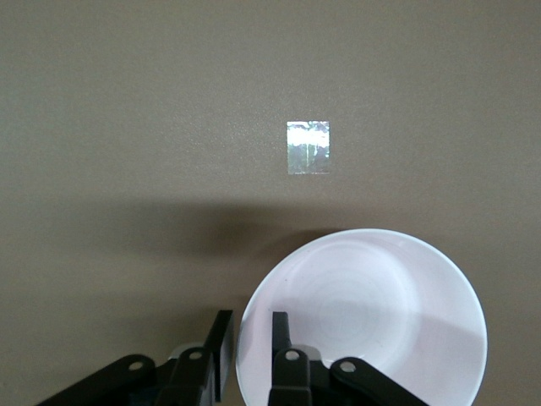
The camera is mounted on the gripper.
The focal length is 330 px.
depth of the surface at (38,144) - 181 millimetres
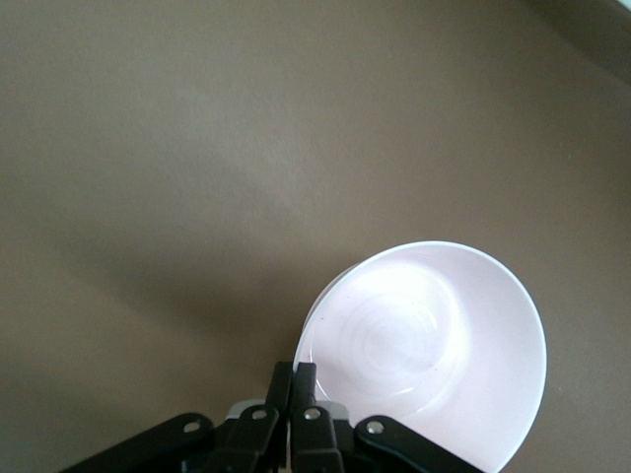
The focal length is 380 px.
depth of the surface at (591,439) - 341 millimetres
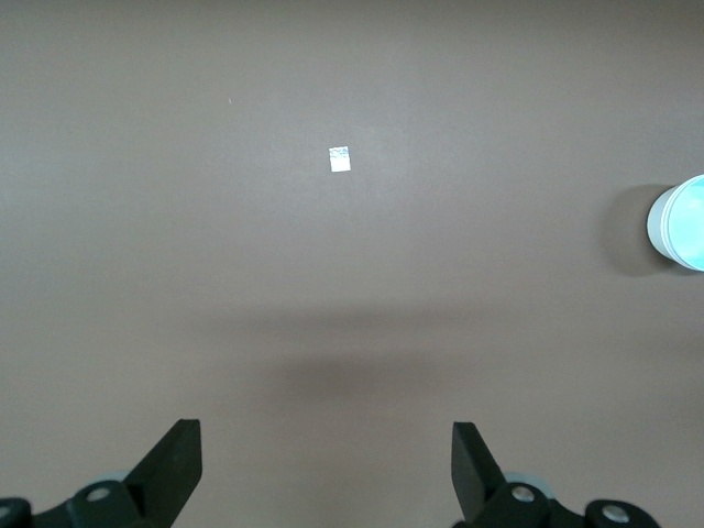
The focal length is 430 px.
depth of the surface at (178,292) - 575 millimetres
